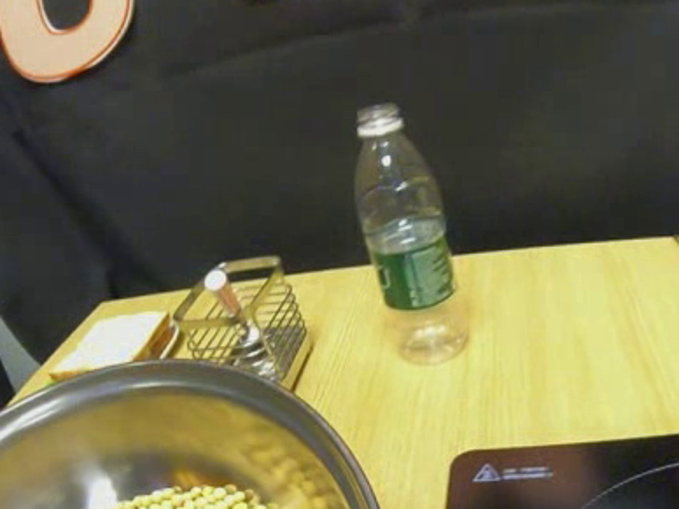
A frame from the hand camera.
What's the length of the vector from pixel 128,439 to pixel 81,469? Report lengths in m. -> 0.037 m
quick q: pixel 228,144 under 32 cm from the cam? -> Nope
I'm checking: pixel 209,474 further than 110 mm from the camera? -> Yep
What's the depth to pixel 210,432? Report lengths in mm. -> 242 mm
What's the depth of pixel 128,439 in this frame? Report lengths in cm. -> 25.9 cm
